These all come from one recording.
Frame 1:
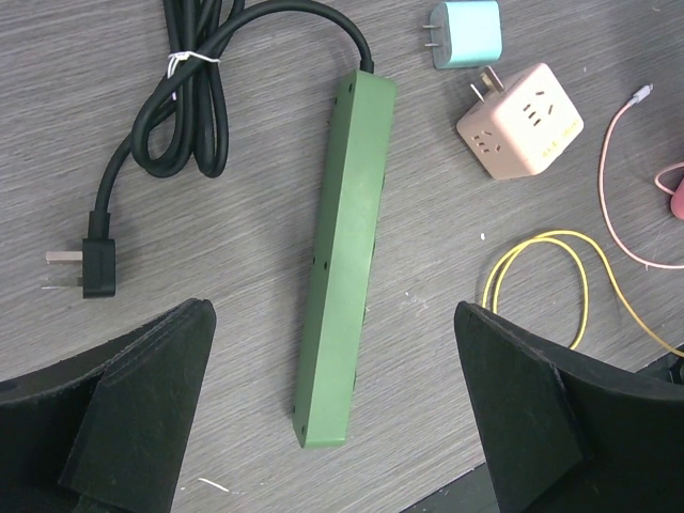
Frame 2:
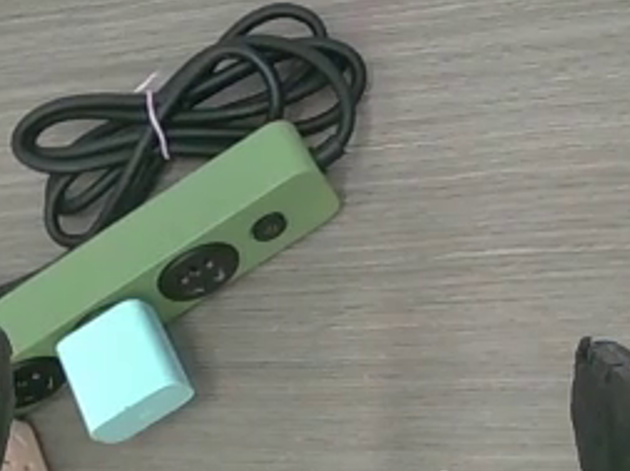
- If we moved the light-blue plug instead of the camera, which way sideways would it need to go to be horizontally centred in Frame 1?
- left
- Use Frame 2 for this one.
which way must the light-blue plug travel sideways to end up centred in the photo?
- right
